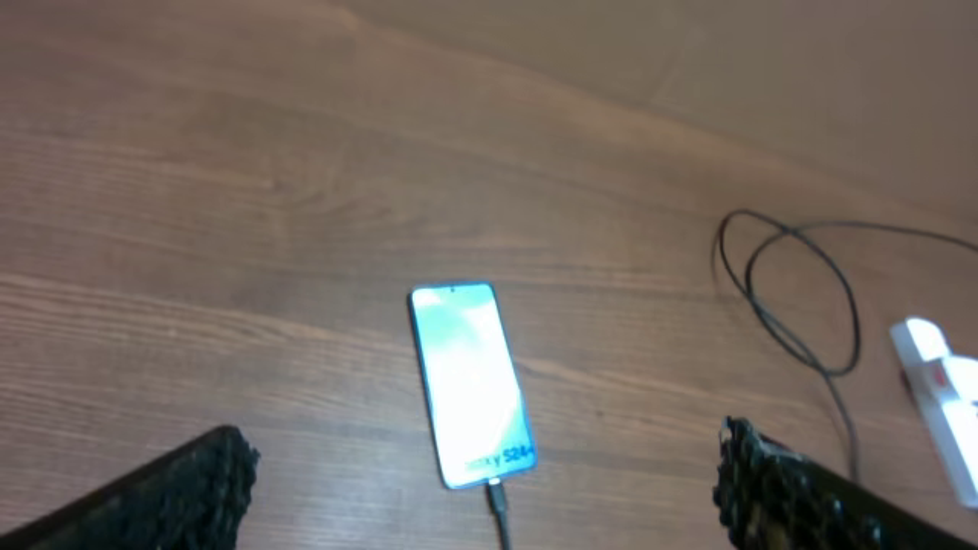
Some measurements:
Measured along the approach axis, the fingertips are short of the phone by 22.2 centimetres.
